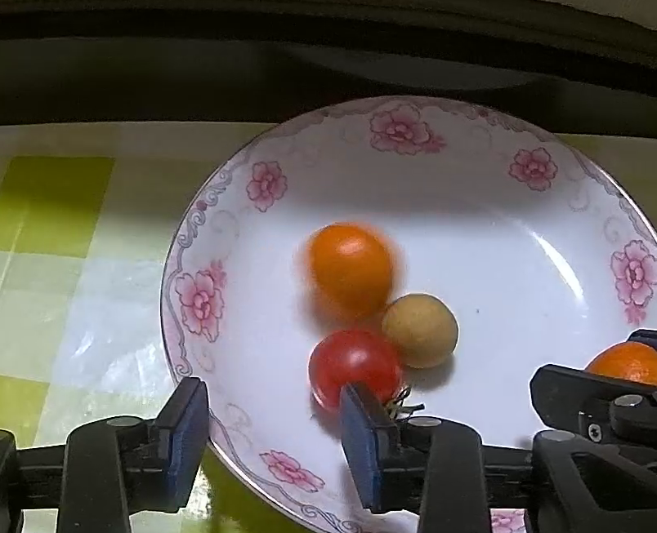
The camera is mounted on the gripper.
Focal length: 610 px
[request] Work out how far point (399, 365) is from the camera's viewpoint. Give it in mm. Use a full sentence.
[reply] Point (399, 365) has a depth from the camera of 190 mm.
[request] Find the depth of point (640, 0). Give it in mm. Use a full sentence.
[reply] Point (640, 0) has a depth from the camera of 216 mm.
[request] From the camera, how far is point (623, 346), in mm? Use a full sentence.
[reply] Relative to the camera, point (623, 346) sits at a depth of 164 mm.
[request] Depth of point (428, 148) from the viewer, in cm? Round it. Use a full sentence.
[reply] From the viewpoint of this photo, point (428, 148) is 25 cm away.
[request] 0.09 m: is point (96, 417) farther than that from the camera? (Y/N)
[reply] Y
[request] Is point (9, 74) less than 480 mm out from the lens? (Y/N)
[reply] Y
